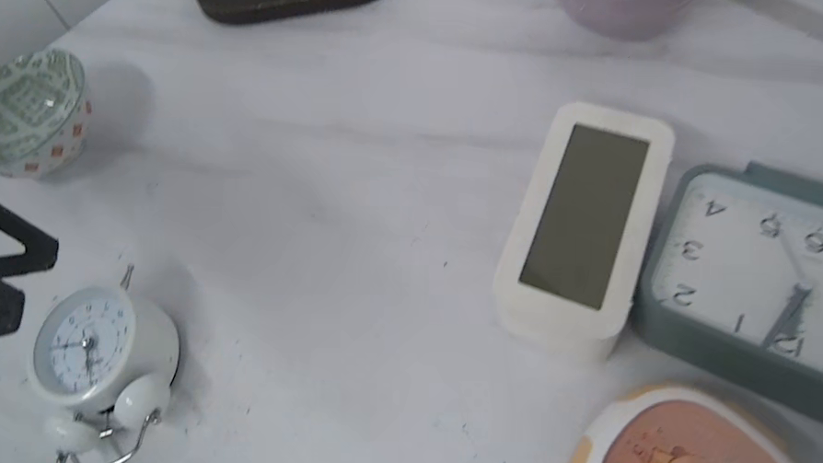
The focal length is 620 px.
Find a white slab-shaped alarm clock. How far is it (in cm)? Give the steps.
Position in the image: (580, 235)
Edges: (544, 346), (622, 111)
Apparent span = √((622 - 544)² + (346 - 111)²) = 248 px
Actual span ≈ 14.5 cm
Depth = focal length × actual span / apparent span = 620 × 14.5 / 248 = 36.2 cm
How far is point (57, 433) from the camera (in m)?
0.365
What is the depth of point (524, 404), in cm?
35.3
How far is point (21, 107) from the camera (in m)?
0.533
